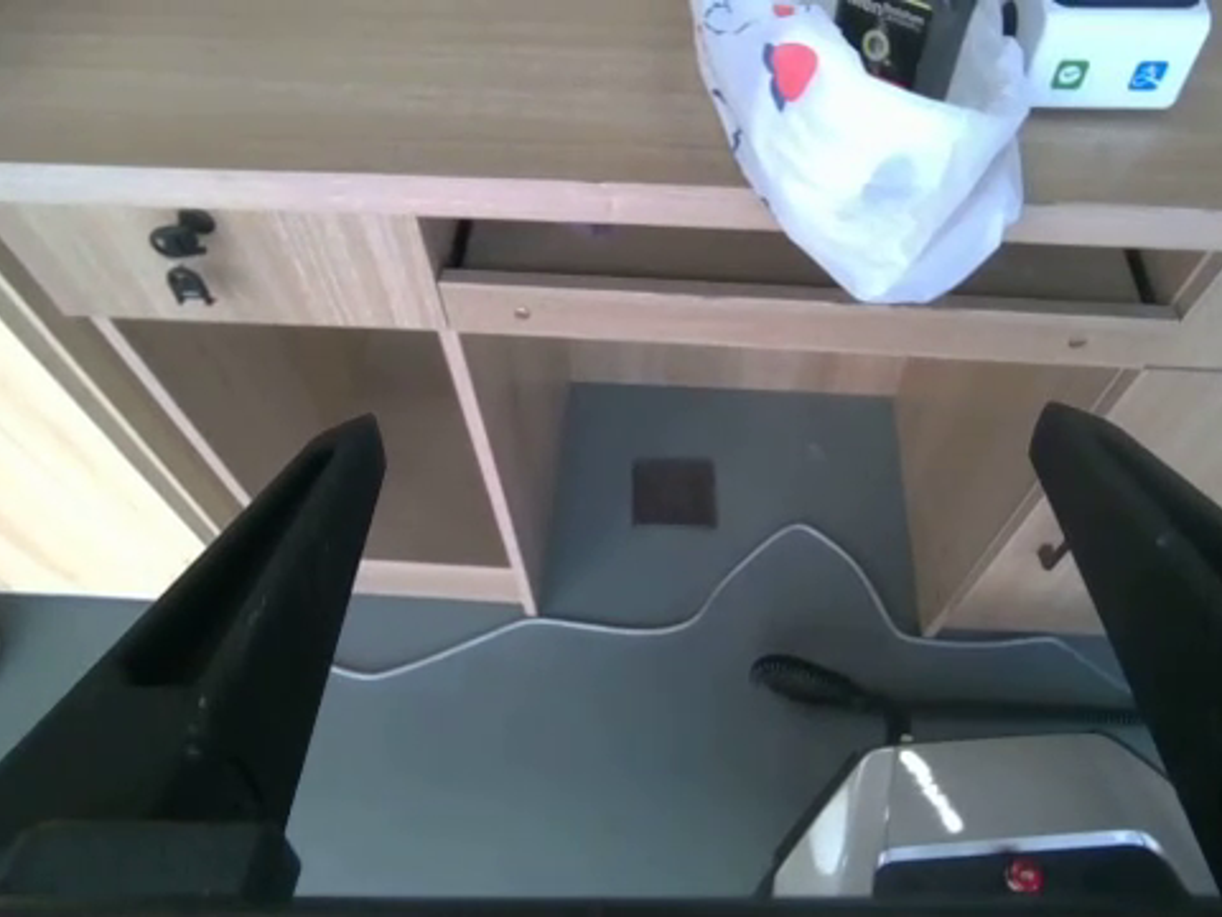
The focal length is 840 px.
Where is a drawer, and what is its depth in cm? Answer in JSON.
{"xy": [296, 268], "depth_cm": 53.2}
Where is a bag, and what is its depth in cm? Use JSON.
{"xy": [884, 169], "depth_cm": 35.5}
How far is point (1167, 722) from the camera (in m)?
0.099
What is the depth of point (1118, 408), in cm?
59.8
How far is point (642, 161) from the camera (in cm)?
45.6
